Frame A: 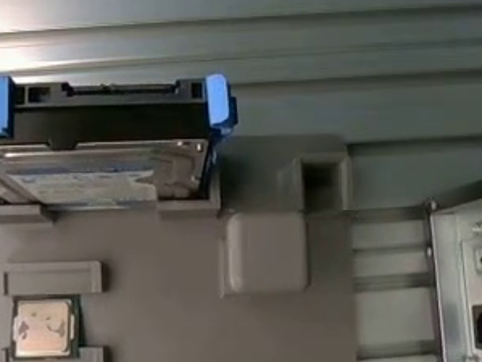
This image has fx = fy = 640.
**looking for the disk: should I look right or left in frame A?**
Left.

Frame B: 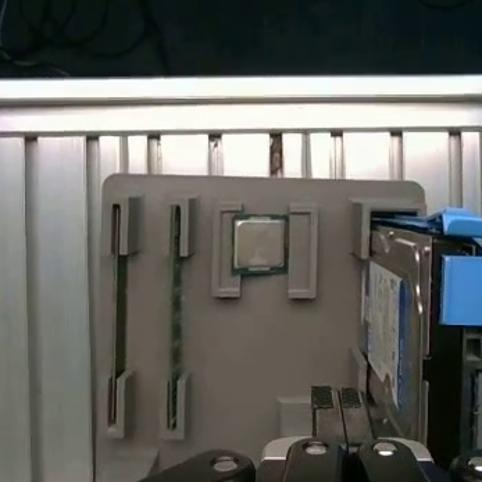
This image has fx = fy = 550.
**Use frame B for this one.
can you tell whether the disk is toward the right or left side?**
Right.

